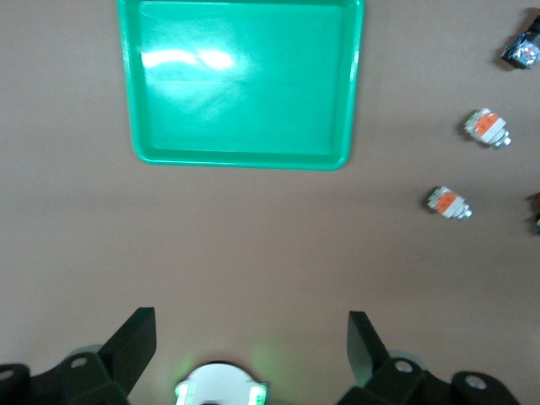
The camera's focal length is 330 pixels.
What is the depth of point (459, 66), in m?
0.477
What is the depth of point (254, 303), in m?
0.631
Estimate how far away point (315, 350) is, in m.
0.665
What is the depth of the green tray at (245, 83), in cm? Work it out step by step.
True size ≈ 33.7 cm
Edge pixels: (126, 84), (355, 84)
Apparent size = 355 − 126 = 229 px
Distance = focal length × true size ÷ apparent size = 330 × 33.7 ÷ 229 = 48.6 cm
